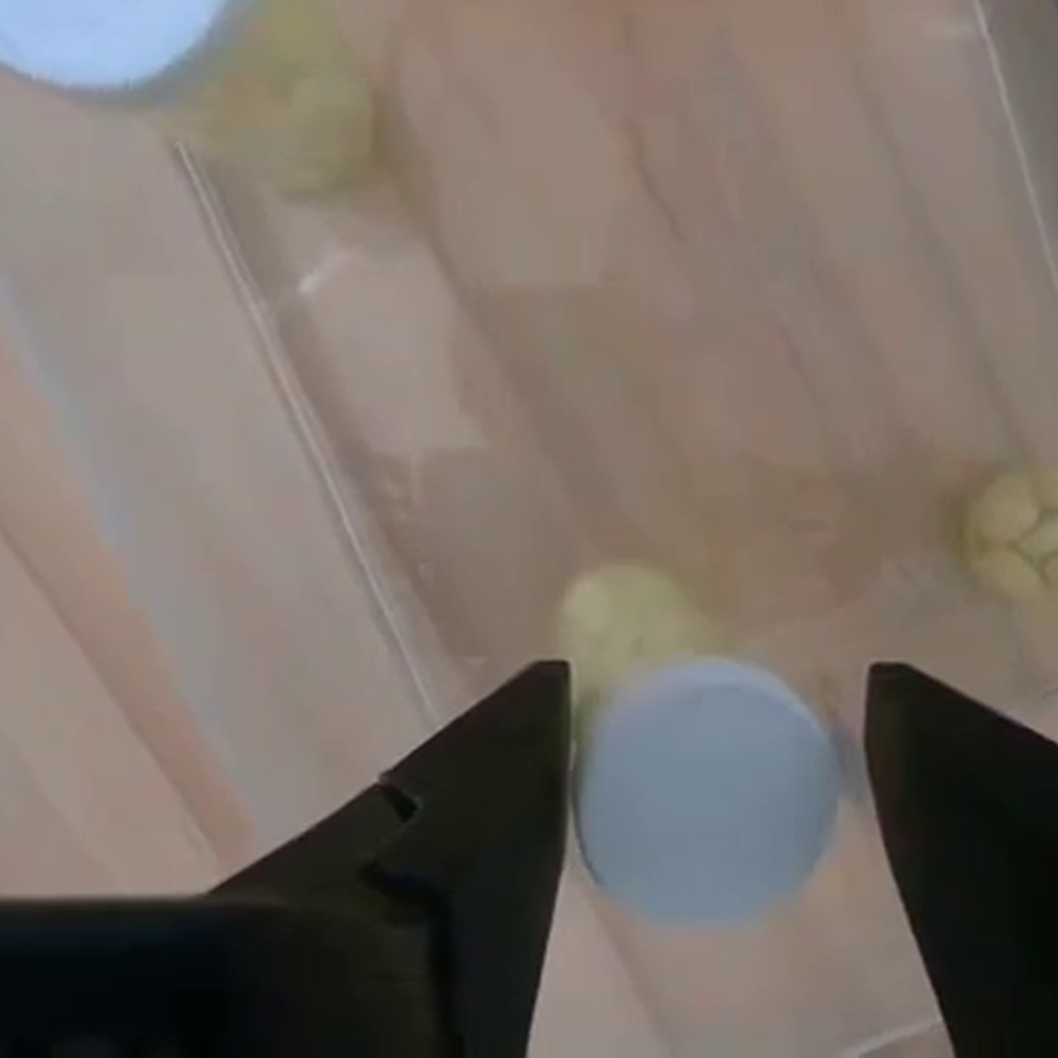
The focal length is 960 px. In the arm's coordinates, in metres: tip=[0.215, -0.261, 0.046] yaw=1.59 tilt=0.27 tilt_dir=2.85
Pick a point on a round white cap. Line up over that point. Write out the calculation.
Round white cap: at (709, 753)
Going straight down, the gripper lands at: (730, 694)
Offset right in the picture ≈ -0.006 m
Offset up in the picture ≈ 0.000 m
Picture right, in the arm's axes = (cos(yaw), sin(yaw)) = (cos(1.59), sin(1.59)) = (-0.019, 1.000)
Picture up, in the arm's axes = (-sin(yaw), cos(yaw)) = (-1.000, -0.019)
Move = offset right × picture right + offset up × picture up = -0.006 × (-0.019, 1.000) + 0.000 × (-1.000, -0.019) = (0.000, -0.006) m
New position = tip + move = (0.215, -0.261) + (0.000, -0.006) = (0.215, -0.267) m
Distance to move = √(0.000² + (-0.006)²) = 0.006 m
Lined up already (within 0.02 m)? 0.006 < 0.02, so yes
